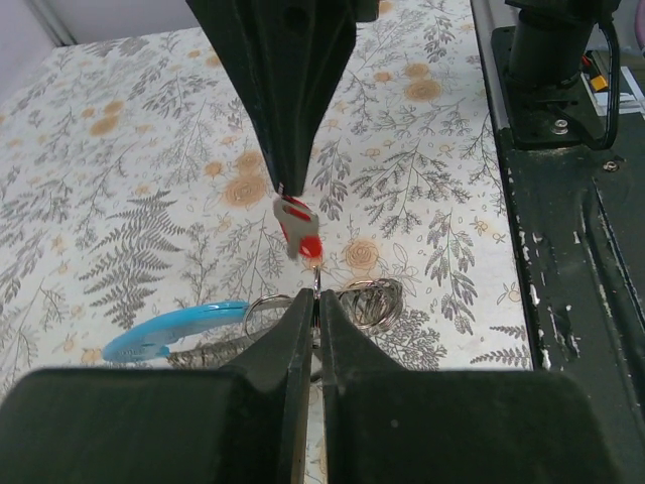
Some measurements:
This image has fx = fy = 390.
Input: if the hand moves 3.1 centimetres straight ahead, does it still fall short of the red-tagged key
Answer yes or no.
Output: yes
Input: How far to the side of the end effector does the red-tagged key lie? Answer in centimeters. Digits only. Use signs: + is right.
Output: -0.9
